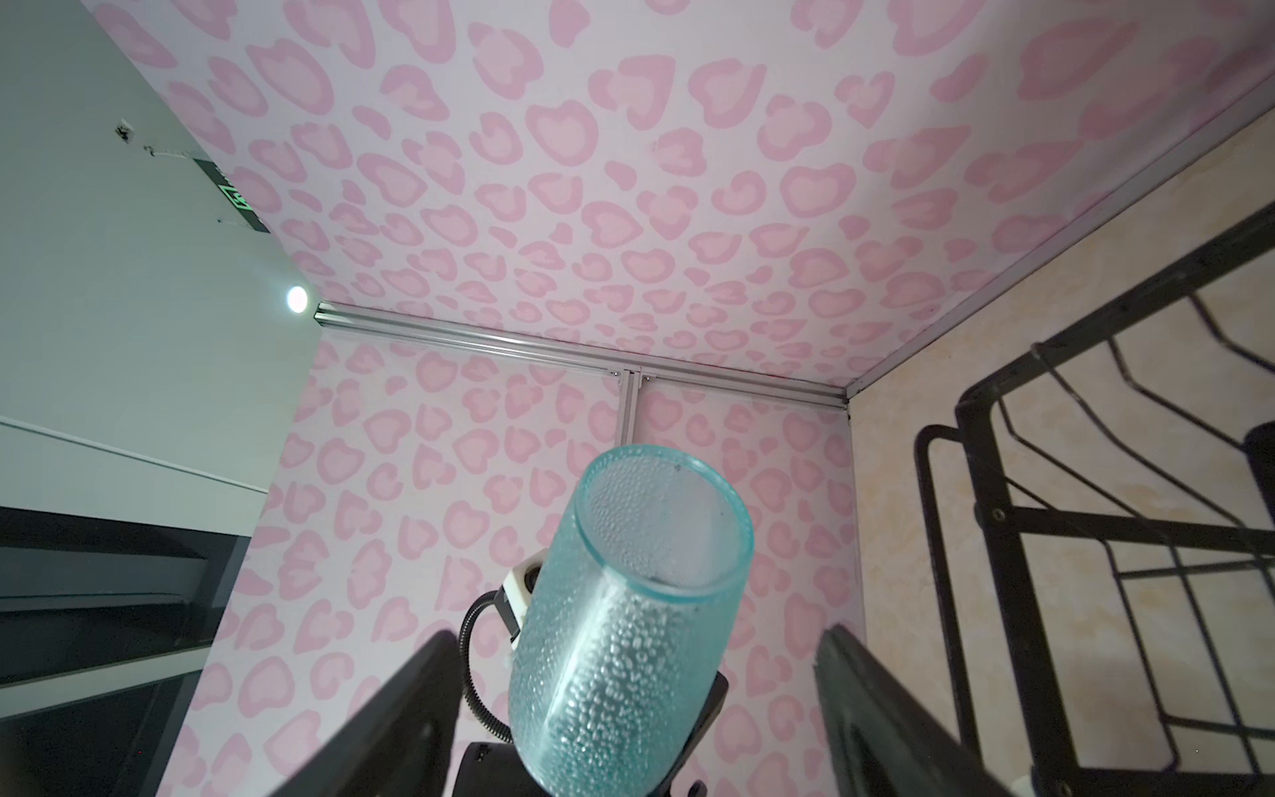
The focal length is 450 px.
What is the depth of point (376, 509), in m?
0.713
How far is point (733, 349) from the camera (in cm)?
76.5
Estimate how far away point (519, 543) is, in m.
0.719
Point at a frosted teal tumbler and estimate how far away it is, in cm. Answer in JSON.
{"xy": [639, 588], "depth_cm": 12.1}
